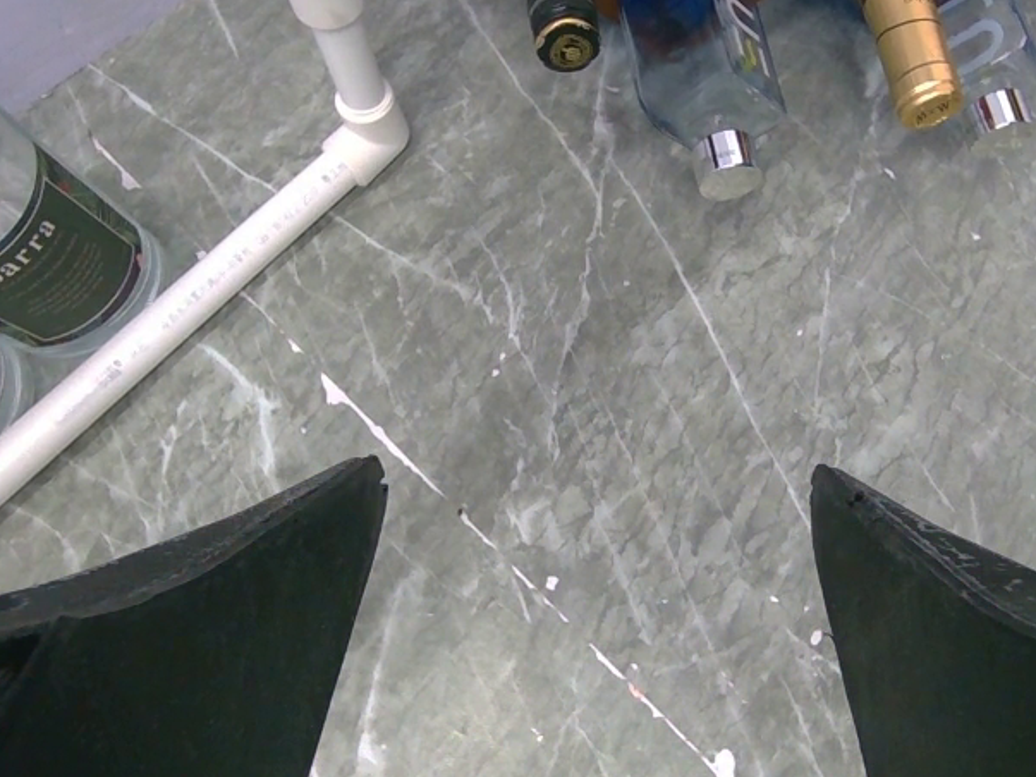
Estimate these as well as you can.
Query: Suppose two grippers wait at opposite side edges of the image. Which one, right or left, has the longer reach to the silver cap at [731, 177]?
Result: left
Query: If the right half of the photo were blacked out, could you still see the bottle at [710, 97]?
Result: no
